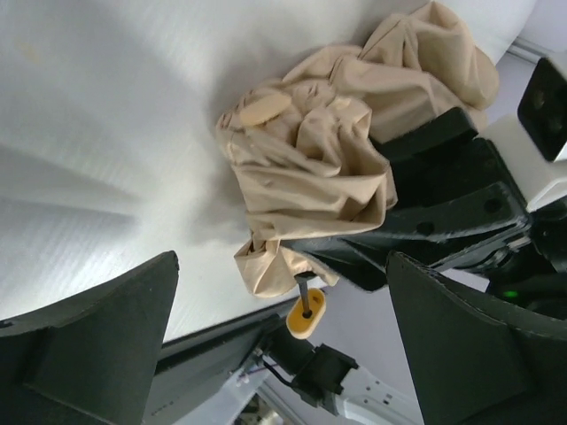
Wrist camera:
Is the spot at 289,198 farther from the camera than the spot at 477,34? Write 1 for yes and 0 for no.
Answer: 0
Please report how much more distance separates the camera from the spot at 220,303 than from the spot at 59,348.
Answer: 236 mm
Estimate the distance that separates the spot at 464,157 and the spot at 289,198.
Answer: 107 mm
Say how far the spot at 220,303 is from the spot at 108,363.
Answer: 219 mm
